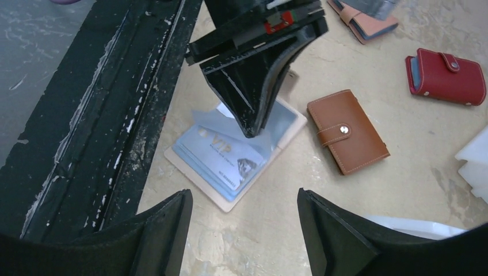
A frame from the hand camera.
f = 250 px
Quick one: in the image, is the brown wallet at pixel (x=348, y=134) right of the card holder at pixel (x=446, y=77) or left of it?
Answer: left
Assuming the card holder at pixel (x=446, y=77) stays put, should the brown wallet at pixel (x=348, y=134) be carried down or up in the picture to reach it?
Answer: up
